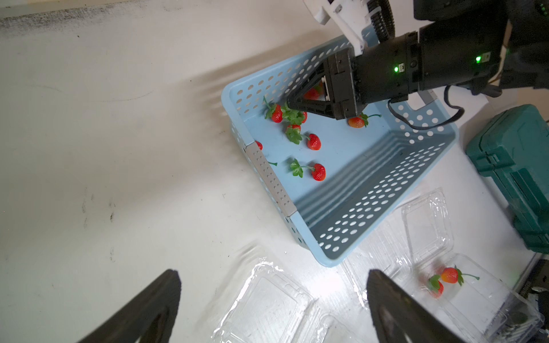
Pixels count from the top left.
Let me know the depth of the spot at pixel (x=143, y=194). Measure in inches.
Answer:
Around 9.3 inches.
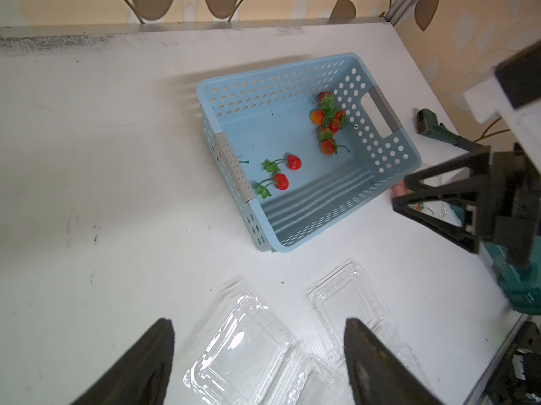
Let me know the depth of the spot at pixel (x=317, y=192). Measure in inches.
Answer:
Around 14.8 inches.
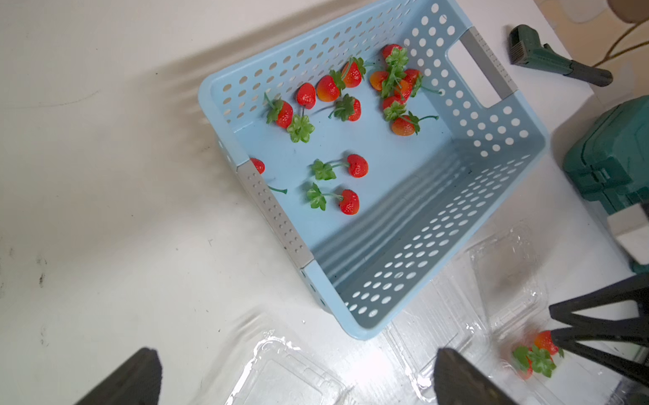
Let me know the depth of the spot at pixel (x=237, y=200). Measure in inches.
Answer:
Around 10.5 inches.
